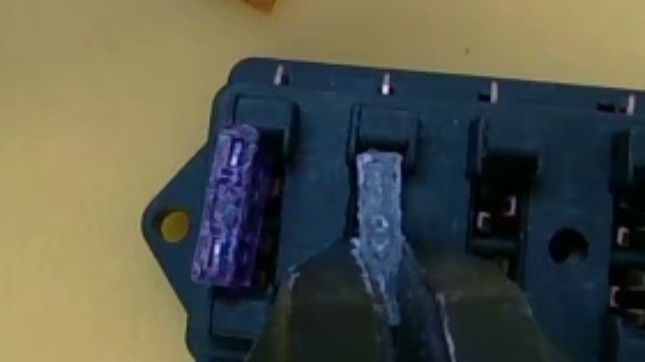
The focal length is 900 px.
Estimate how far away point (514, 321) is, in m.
0.075
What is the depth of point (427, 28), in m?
0.136
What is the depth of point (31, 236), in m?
0.139
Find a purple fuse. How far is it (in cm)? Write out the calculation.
Location: (238, 187)
Edges: (221, 284), (247, 125)
Size in pixels = sqrt((247 - 221)**2 + (284 - 125)**2) = 161 px
Real size ~ 2.1 cm
Distance from the camera = focal length * real size / size in pixels = 900 * 2.1 / 161 = 11.7 cm
